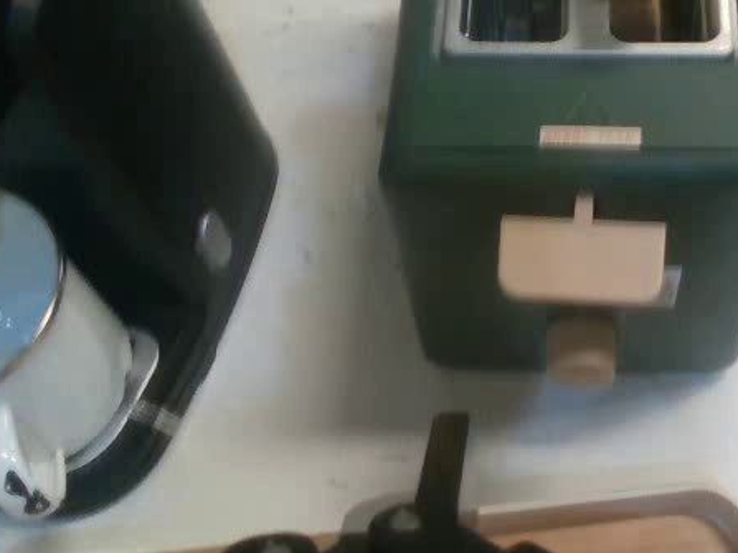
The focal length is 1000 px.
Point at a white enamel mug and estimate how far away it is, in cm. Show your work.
Pixel: (53, 345)
Opposite edges: (55, 236), (55, 509)
Apparent size = 509 − 236 = 273 px
True size ≈ 9.5 cm
Depth = focal length × true size / apparent size = 1000 × 9.5 / 273 = 34.8 cm
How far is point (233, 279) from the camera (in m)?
0.442
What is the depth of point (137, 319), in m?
0.418
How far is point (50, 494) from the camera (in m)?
0.348
